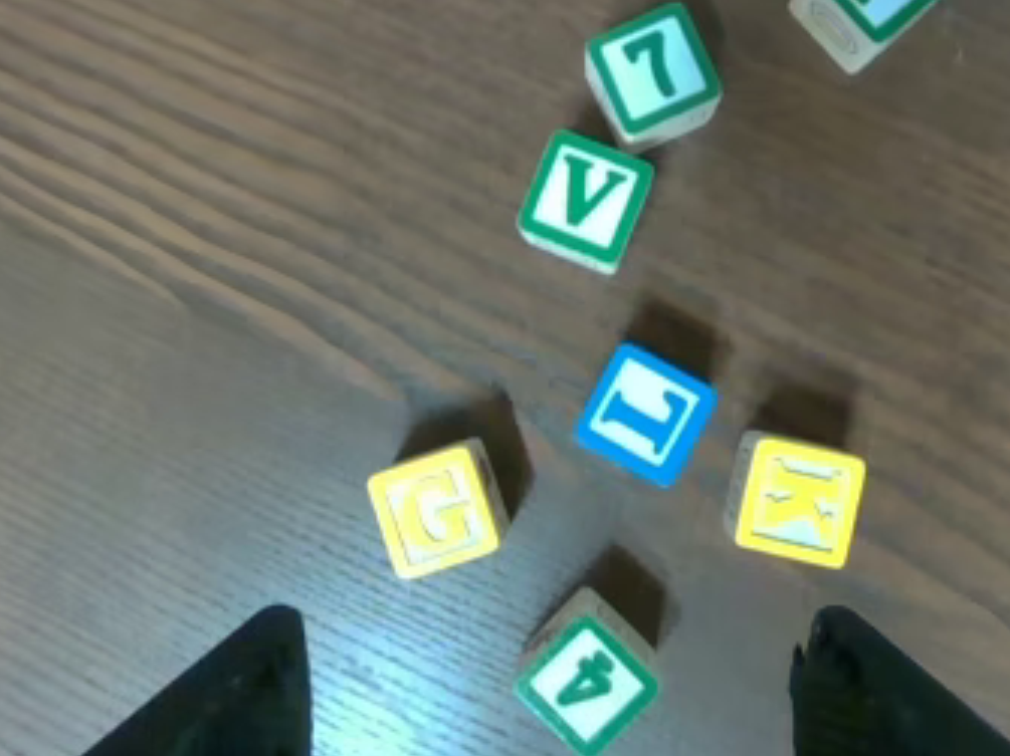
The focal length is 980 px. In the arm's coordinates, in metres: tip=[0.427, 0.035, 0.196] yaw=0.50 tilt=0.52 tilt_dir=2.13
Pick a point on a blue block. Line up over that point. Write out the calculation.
Blue block: pixel (640, 426)
Where the gripper would land: (563, 475)
Offset right in the image ≈ 0.021 m
Offset up in the image ≈ 0.016 m
Image right, in the arm's axes = (cos(yaw), sin(yaw)) = (cos(0.50), sin(0.50)) = (0.878, 0.479)
Image up, in the arm's axes = (-sin(yaw), cos(yaw)) = (-0.479, 0.878)
Move = offset right × image right + offset up × image up = 0.021 × (0.878, 0.479) + 0.016 × (-0.479, 0.878) = (0.011, 0.024) m
Target = tip + move = (0.427, 0.035) + (0.011, 0.024) = (0.438, 0.059) m
Length of the move = √(0.011² + 0.024²) = 0.026 m
Lined up to begin with (within 0.02 m)? 0.026 ≥ 0.02, so no
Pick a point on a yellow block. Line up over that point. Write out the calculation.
Yellow block: pixel (432, 495)
Where the gripper would land: (563, 475)
Offset right in the image ≈ -0.035 m
Offset up in the image ≈ -0.004 m
Image right, in the arm's axes = (cos(yaw), sin(yaw)) = (cos(0.50), sin(0.50)) = (0.878, 0.479)
Image up, in the arm's axes = (-sin(yaw), cos(yaw)) = (-0.479, 0.878)
Move = offset right × image right + offset up × image up = -0.035 × (0.878, 0.479) + (-0.004) × (-0.479, 0.878) = (-0.029, -0.020) m
Target = tip + move = (0.427, 0.035) + (-0.029, -0.020) = (0.398, 0.015) m
Length of the move = √((-0.029)² + (-0.020)²) = 0.035 m
Lined up to begin with (within 0.02 m)? 0.035 ≥ 0.02, so no
